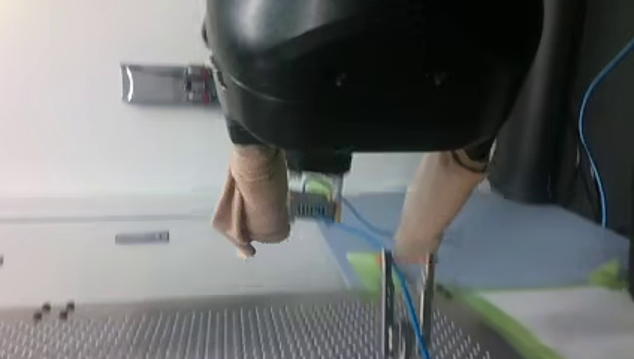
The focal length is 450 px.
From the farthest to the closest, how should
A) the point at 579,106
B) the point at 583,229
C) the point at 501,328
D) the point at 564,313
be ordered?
the point at 579,106
the point at 583,229
the point at 564,313
the point at 501,328

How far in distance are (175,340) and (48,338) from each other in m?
0.140

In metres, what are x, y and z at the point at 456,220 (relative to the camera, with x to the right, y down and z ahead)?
(0.313, 0.063, 1.058)

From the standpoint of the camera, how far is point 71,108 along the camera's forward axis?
116.6 cm

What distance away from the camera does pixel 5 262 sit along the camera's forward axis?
3.063 feet

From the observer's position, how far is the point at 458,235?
97.5cm

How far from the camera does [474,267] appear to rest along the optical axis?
2.731 ft

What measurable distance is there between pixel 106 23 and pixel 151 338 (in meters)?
0.943

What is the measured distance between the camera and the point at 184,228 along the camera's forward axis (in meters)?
1.064

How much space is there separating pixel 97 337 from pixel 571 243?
89.8 cm

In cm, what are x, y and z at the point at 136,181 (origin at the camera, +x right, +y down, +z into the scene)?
(-49.8, -3.2, 122.4)

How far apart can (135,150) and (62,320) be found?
73.7 centimetres

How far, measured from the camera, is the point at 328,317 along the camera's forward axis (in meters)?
0.579

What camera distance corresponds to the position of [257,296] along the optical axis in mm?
641

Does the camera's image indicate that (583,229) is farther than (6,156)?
No

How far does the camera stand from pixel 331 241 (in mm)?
948

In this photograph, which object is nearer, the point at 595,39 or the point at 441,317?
the point at 441,317

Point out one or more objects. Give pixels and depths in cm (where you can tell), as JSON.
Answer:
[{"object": "blue cable", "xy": [374, 240]}, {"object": "thin forked post", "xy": [388, 304], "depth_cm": 26.8}]
